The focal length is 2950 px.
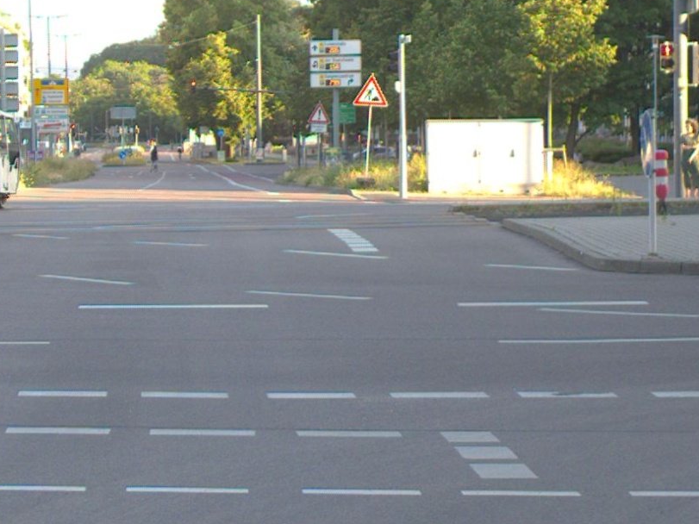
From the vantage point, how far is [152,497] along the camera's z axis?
12.2m

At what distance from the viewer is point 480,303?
2323 centimetres

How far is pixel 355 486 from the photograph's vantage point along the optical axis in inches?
500

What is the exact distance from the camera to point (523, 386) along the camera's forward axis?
1701 cm

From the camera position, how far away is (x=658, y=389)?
55.6 ft

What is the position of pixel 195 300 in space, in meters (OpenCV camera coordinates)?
(-1.23, 0.31, 23.62)

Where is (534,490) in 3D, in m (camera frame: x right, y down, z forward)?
(0.78, 0.96, 12.63)

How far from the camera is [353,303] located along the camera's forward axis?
23.1 metres

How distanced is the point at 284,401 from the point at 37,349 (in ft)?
11.1

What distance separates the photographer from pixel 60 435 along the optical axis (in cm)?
1445

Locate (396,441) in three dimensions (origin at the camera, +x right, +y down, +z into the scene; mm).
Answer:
(231, 869, 14465)

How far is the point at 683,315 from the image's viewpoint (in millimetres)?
21920

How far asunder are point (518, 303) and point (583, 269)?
12.9 ft

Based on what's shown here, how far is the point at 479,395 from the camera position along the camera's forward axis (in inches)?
653
